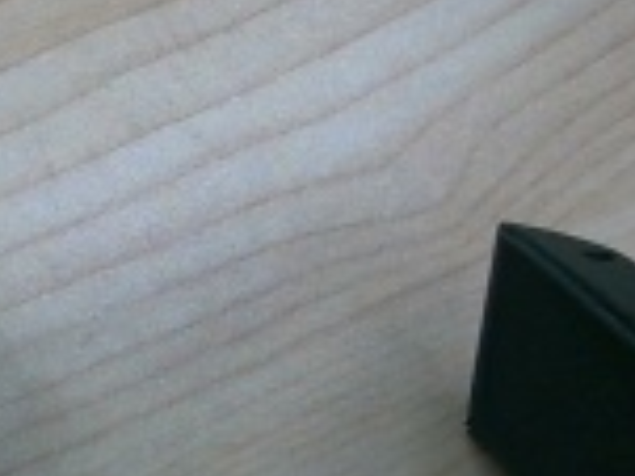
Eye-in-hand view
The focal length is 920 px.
Q: ok so point [523, 18] and point [199, 292], which one is further away from the camera in this shot
[a] point [199, 292]
[b] point [523, 18]
A: [b]
Q: For this image, determine the depth of point [380, 330].
[a] 11.6cm
[b] 6.3cm
A: [a]
Q: What is the Euclidean distance between point [452, 343] and point [199, 292]?
[a] 5.5cm
[b] 3.1cm
A: [b]
Q: Give me the depth of point [397, 267].
[a] 20.4cm
[b] 7.2cm
[c] 12.1cm
[d] 4.3cm
A: [c]
